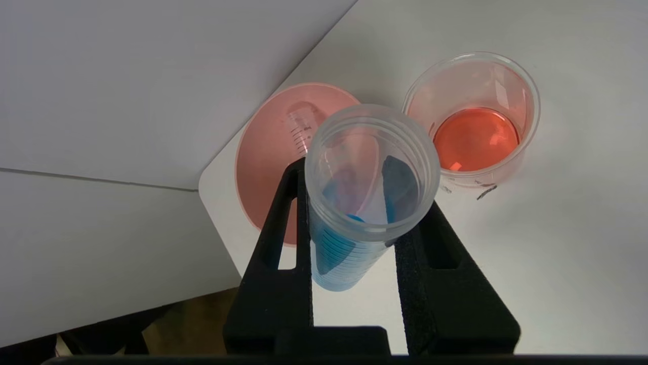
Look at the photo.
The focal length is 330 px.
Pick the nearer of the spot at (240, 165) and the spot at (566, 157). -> The spot at (566, 157)
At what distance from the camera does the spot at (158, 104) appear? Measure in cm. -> Roughly 32.9 centimeters
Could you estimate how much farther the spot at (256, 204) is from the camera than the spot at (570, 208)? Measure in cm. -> Roughly 6.7 centimeters
